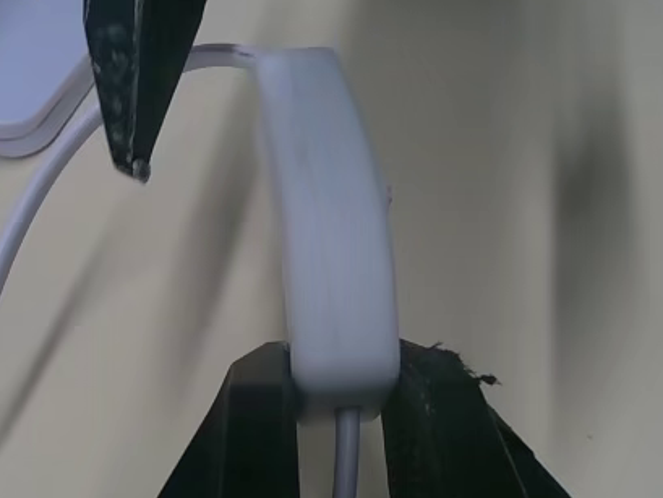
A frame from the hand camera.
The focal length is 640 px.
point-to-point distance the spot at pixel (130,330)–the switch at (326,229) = 85 millimeters
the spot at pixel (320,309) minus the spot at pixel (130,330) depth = -71 millimeters
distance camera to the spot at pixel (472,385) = 77 millimeters
